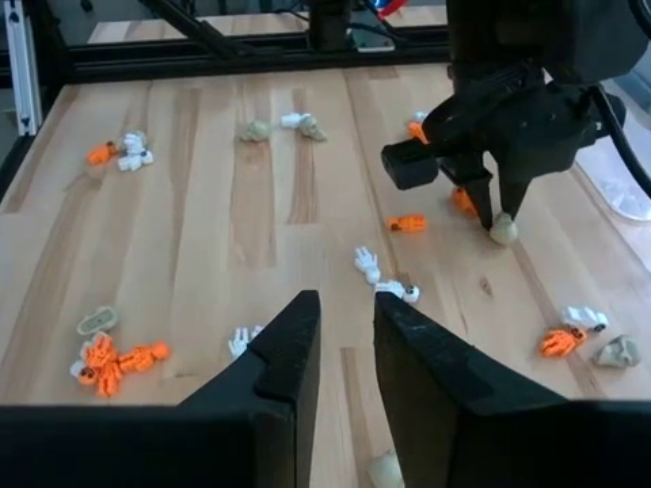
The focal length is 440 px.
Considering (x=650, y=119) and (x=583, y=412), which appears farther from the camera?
(x=650, y=119)

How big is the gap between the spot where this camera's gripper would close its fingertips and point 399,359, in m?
0.027

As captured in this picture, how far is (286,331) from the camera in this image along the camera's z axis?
0.265 feet

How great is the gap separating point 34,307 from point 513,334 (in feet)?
1.251

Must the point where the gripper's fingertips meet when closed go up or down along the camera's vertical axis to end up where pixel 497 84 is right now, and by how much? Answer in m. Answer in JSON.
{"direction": "up", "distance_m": 0.125}

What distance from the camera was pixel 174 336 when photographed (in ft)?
1.095

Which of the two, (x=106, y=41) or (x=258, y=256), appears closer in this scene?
(x=258, y=256)

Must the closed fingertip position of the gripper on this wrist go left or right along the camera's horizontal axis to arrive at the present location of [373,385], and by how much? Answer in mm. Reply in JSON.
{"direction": "right", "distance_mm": 27}

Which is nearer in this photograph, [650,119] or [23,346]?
[23,346]

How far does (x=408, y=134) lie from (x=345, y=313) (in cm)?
24.8

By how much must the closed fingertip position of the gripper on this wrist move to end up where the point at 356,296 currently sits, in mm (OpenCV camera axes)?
(17, 25, 250)

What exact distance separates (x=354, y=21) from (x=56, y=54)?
1.304 feet

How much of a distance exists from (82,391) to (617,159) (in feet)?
1.798

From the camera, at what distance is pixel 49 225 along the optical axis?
406mm

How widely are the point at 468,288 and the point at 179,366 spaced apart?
0.236 meters

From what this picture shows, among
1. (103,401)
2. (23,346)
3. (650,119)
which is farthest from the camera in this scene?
(650,119)

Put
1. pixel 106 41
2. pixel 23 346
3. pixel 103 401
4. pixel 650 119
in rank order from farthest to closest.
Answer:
1. pixel 106 41
2. pixel 650 119
3. pixel 23 346
4. pixel 103 401

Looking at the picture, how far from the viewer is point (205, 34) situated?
55.8cm

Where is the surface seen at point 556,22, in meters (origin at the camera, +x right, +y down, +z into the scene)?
(0.123, -0.118, 0.235)

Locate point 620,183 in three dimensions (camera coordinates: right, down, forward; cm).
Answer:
(29.8, -6.1, 44.8)

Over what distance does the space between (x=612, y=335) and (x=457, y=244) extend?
13.5 centimetres

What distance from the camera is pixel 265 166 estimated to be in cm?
46.5

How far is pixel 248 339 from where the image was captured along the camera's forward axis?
12.80 inches

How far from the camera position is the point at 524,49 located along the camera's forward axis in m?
0.272

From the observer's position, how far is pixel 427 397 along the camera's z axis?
0.072 meters

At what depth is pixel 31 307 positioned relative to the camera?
1.143ft

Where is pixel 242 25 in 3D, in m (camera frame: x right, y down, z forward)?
(-0.133, -0.348, 0.687)
